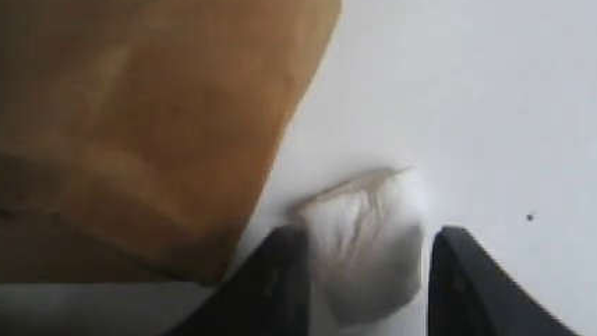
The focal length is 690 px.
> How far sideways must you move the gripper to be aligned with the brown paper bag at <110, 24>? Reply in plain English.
With respect to the gripper tips, the lateral displacement of the brown paper bag at <110, 24> is 2.8 cm to the left.
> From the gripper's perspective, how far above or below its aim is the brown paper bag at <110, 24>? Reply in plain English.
For the arm to point straight at the brown paper bag at <110, 24>, its up/down shift in the gripper's own frame is 5.8 cm up.
